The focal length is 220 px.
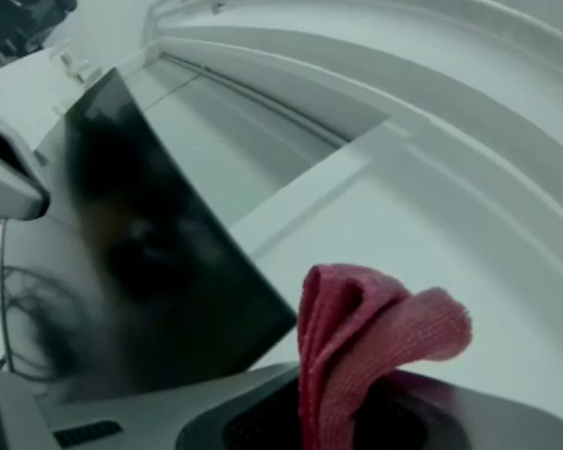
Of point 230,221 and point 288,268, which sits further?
point 230,221

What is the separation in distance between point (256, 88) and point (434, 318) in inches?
59.81

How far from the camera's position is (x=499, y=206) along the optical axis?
425 mm

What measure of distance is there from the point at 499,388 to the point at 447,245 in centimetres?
33.5

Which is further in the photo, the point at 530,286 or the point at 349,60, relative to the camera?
the point at 349,60

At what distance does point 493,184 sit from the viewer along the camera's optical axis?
459 millimetres

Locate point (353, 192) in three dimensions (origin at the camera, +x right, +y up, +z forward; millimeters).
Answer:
(181, 85, 554)

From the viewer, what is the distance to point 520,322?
28.6 centimetres

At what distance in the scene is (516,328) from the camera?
0.933 ft

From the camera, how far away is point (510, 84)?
1.548 ft

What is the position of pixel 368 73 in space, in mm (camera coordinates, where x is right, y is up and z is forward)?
(330, 639, 814)

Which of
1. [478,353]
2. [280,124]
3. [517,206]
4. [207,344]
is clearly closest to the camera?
[207,344]

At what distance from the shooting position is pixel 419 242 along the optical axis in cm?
44.5

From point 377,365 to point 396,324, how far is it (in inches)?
0.63

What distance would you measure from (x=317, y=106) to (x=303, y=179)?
54.5 centimetres

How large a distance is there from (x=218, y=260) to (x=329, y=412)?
0.112 m

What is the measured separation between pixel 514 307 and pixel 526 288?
6.4 centimetres

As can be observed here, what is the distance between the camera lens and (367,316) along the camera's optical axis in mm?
70

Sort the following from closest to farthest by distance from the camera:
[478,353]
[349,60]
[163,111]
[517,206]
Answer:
[478,353] → [517,206] → [349,60] → [163,111]

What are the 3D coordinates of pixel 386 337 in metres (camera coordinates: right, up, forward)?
(0.034, -0.038, 0.064)

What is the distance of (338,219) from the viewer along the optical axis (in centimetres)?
52.6

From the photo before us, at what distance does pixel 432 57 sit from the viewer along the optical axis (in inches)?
24.40

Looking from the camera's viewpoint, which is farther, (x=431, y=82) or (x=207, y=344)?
(x=431, y=82)
